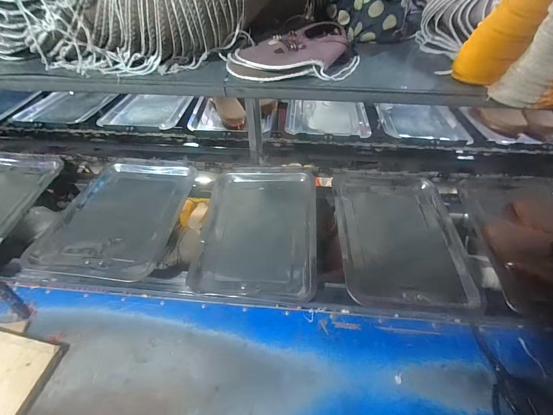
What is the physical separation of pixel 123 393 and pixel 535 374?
71.8cm

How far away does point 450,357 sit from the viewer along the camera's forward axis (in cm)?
50.1

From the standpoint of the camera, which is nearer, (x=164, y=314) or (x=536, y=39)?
(x=536, y=39)

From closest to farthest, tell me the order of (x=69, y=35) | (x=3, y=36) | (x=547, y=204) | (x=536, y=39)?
(x=536, y=39), (x=69, y=35), (x=3, y=36), (x=547, y=204)

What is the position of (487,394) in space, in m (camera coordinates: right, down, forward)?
(0.357, 0.316, 0.464)

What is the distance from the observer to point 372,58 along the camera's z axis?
492 millimetres

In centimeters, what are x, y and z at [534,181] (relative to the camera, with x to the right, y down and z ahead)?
(68.2, -6.9, 72.9)

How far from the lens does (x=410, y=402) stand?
0.457m

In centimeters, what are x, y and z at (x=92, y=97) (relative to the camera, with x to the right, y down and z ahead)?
(-75.7, -45.0, 111.9)

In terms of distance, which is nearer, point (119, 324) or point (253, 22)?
point (253, 22)

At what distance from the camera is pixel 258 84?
41.4 cm

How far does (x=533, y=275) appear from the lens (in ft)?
1.873

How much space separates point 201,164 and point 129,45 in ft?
1.167

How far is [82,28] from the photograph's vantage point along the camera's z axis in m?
0.407

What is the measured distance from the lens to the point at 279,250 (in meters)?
0.605

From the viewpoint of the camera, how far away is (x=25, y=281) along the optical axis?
0.603 meters

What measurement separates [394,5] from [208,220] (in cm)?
56.1

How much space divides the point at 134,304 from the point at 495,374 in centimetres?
68.8

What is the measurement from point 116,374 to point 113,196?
1.350 feet

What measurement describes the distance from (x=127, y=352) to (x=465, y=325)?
2.111ft

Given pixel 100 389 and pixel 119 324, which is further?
pixel 119 324

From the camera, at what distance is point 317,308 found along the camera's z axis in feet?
1.802

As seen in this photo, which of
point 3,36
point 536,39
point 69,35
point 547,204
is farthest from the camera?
point 547,204
